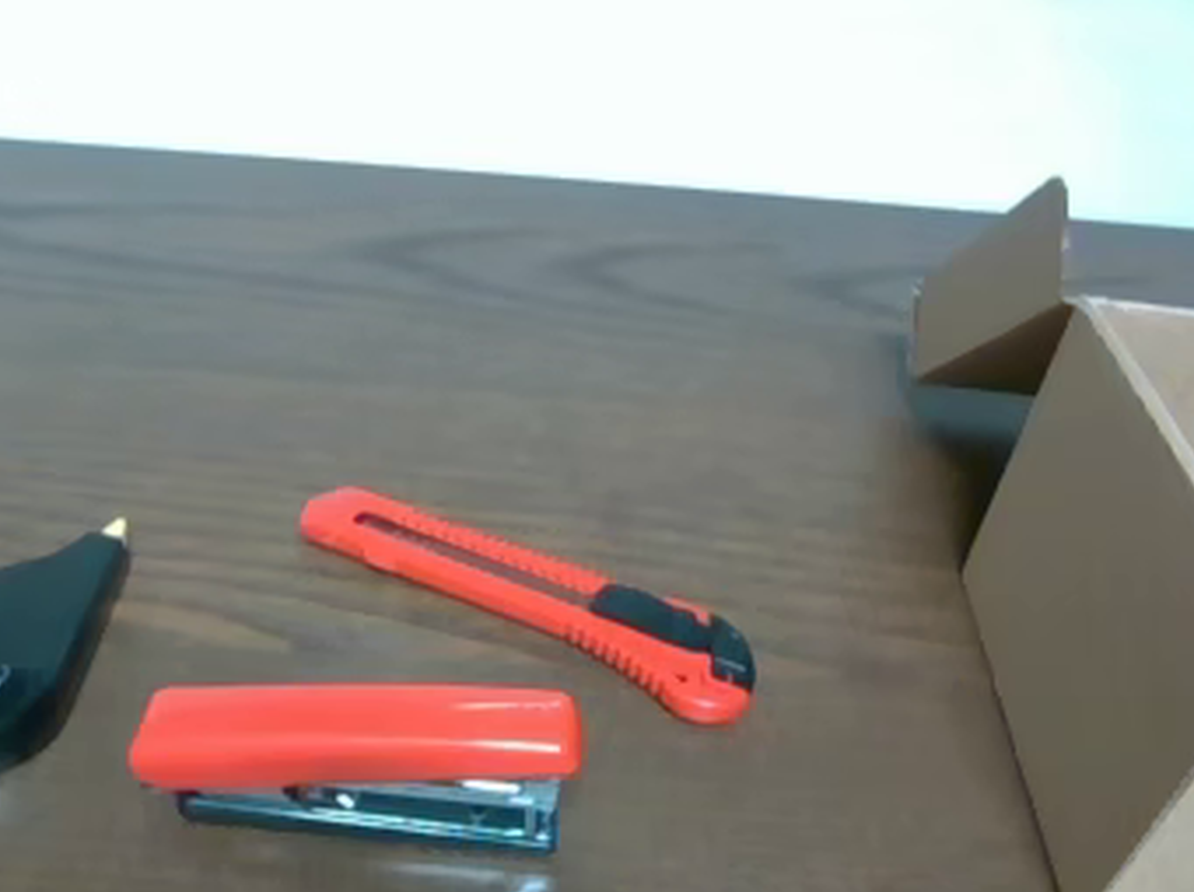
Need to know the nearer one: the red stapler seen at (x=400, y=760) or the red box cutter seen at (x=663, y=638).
the red stapler
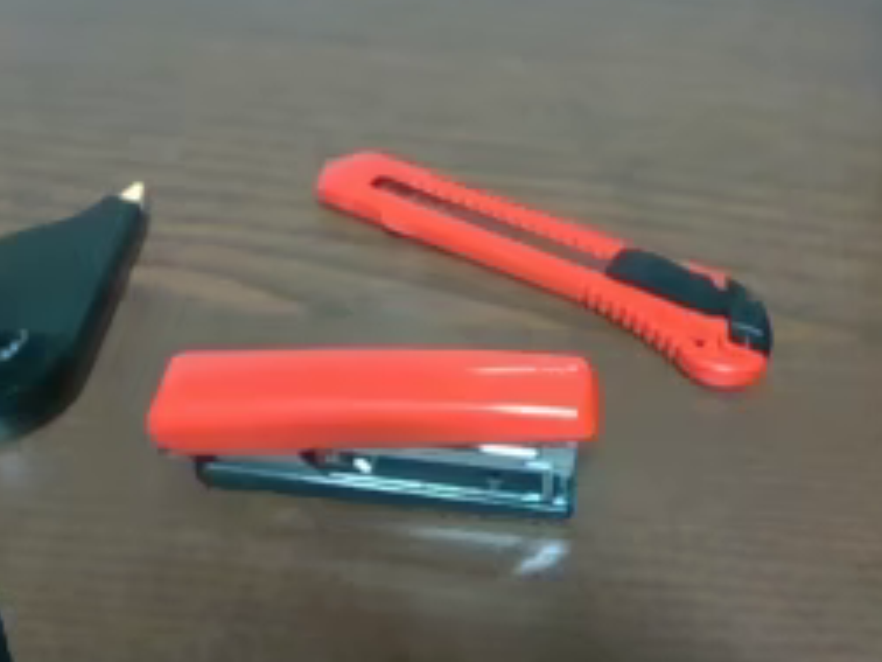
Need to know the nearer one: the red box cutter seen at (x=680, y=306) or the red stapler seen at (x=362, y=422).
the red stapler
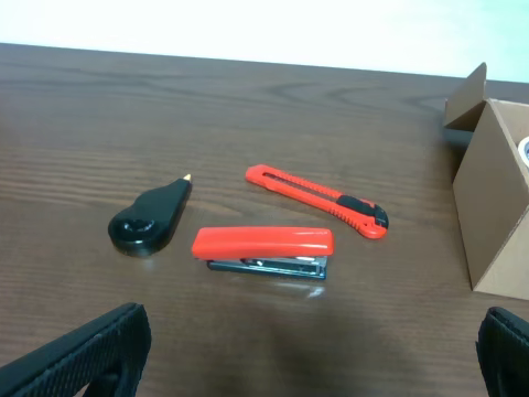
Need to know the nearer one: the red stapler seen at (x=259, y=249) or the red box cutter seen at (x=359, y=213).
the red stapler
